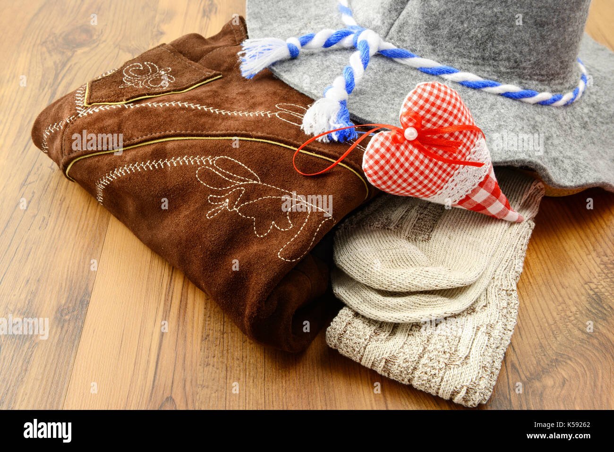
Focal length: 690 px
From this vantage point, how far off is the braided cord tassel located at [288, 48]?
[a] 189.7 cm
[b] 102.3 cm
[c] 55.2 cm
[c] 55.2 cm

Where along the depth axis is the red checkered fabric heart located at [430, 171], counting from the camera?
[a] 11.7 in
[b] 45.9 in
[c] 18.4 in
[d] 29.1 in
[c] 18.4 in

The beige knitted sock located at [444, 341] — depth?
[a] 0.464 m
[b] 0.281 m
[a] 0.464 m

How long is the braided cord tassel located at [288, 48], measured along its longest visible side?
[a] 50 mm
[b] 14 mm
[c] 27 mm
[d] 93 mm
[d] 93 mm

